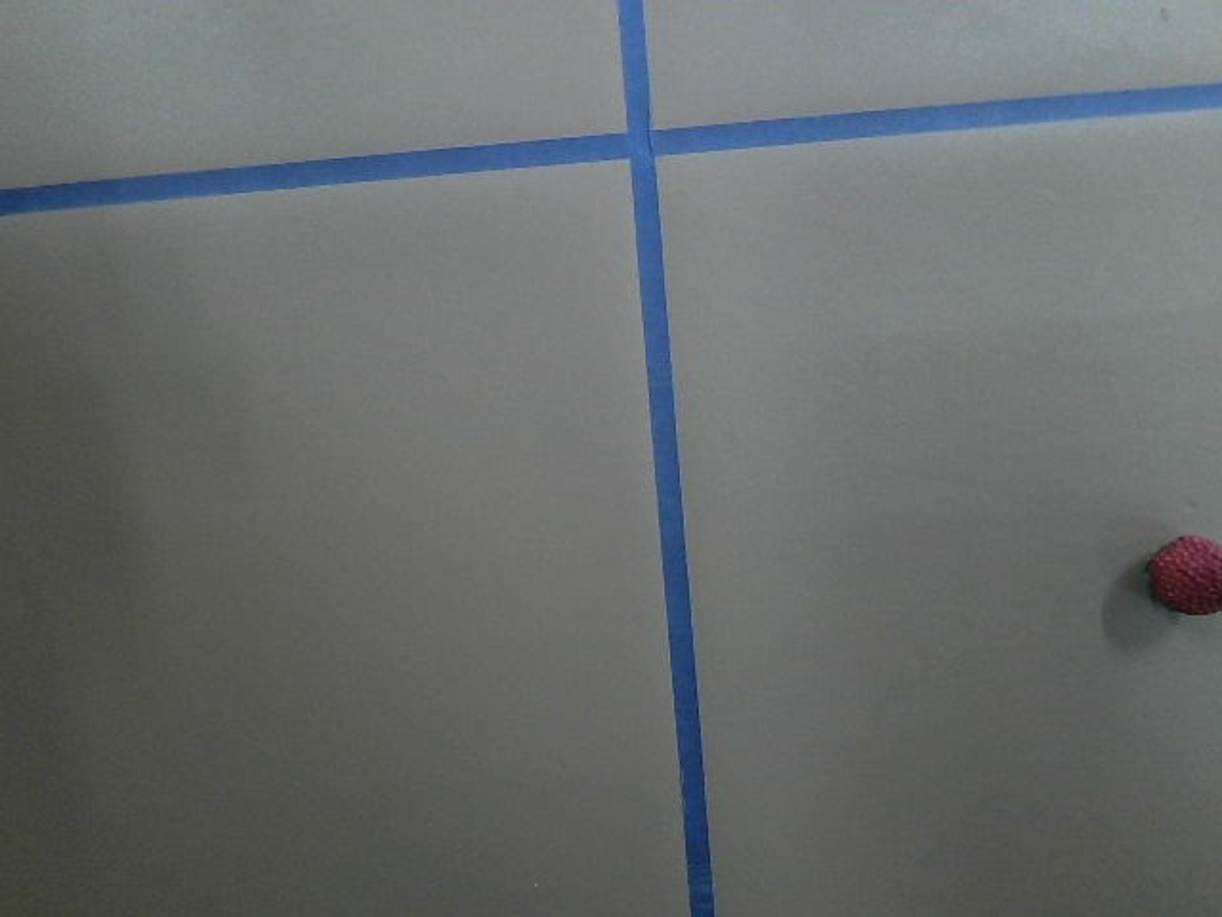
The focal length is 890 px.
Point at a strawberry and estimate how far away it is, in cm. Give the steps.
Position in the image: (1186, 572)
Opposite edges: (1183, 535), (1183, 614)
Size in the image = 614 - 535 = 79 px
True size ~ 2.9 cm
Distance from the camera = focal length * true size / size in the image = 890 * 2.9 / 79 = 32.7 cm
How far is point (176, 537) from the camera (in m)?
0.356
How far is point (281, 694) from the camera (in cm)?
36.0
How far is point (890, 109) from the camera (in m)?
0.342
